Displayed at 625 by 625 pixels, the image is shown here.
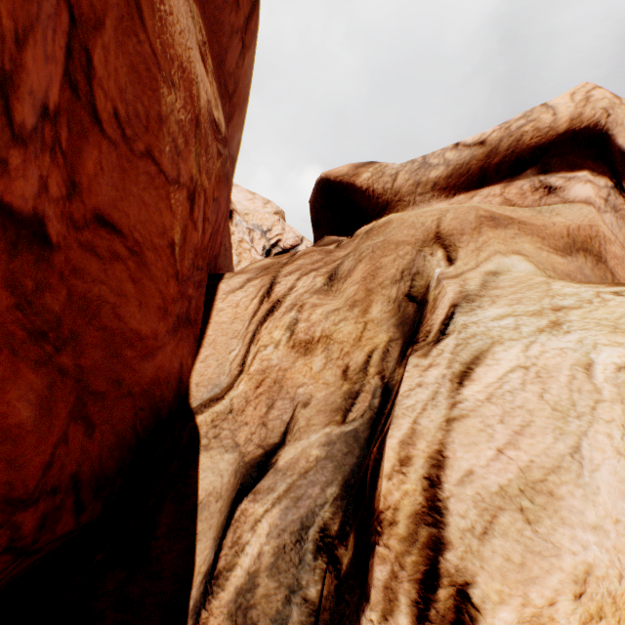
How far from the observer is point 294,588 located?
10.6 ft

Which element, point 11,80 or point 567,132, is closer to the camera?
point 11,80

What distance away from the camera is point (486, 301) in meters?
3.62

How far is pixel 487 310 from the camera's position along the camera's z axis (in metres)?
3.46

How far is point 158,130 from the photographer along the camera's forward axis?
338 centimetres

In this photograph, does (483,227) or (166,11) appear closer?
(166,11)

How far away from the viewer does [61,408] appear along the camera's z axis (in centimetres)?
268

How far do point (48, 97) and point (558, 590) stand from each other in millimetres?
4044

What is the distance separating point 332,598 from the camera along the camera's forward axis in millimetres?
2838

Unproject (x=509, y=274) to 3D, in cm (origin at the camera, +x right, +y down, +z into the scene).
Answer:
(259, -49, 411)

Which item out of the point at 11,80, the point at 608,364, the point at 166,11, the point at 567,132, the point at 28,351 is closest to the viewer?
the point at 11,80

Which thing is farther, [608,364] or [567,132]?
[567,132]

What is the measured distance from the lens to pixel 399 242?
4984mm

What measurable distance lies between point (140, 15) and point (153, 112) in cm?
78

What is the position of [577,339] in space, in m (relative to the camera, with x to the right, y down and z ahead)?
(2.42, 0.24, 2.85)

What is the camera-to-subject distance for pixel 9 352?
2.09 m

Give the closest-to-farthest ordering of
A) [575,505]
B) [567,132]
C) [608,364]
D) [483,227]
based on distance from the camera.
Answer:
[575,505] < [608,364] < [483,227] < [567,132]

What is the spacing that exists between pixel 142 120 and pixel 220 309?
11.1ft

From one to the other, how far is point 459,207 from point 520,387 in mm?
3740

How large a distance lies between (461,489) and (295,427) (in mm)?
2605

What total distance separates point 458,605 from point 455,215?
4915 millimetres

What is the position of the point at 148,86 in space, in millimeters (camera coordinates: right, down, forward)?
(-1647, -2276, 3146)

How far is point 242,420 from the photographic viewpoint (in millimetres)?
4711
